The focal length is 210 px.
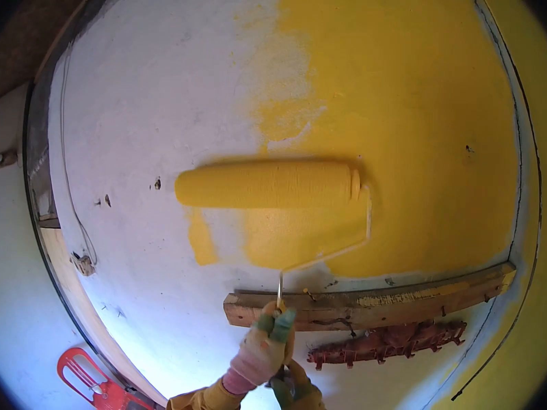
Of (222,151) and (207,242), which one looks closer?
(222,151)

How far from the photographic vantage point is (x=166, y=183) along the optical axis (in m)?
0.334

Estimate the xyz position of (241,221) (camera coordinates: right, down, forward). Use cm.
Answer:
(-4.9, 2.5, 31.7)

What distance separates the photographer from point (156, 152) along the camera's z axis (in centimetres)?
32.1

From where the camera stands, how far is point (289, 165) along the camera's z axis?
0.239 metres

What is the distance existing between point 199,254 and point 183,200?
0.130 meters

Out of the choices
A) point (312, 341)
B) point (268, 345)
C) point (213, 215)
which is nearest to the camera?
point (268, 345)

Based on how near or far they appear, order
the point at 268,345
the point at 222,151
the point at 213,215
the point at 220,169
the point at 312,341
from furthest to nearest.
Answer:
the point at 312,341
the point at 213,215
the point at 222,151
the point at 220,169
the point at 268,345

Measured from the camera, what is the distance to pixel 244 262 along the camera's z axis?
0.338 meters

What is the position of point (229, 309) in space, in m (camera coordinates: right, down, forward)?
(-0.074, 0.178, 0.321)

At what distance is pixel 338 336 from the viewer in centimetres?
34.6

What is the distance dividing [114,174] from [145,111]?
0.163m

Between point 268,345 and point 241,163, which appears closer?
point 268,345

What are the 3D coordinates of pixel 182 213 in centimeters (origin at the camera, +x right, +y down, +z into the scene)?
(-15.8, 1.4, 34.1)

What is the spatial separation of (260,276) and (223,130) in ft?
0.783

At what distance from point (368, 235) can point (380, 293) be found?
5.06 inches

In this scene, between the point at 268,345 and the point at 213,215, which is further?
the point at 213,215

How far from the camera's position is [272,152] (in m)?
0.279

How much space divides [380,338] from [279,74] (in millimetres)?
480

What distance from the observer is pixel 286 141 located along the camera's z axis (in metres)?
0.272

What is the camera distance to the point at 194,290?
1.275ft

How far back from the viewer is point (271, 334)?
0.720ft

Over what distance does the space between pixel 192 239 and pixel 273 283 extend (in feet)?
0.528
